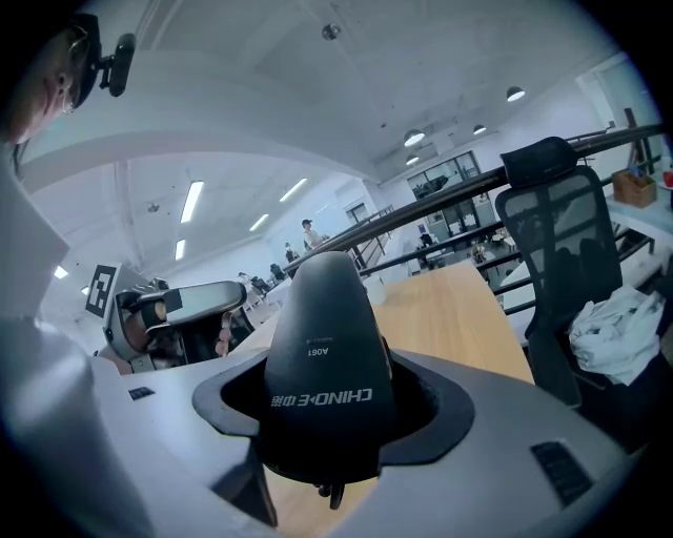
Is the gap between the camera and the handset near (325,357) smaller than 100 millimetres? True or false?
true

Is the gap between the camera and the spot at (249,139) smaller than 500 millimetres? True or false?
false

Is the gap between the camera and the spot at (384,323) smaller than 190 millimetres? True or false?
false

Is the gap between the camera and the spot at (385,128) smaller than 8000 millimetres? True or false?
true

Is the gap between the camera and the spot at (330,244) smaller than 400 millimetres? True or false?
false

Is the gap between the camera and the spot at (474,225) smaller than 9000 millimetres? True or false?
true

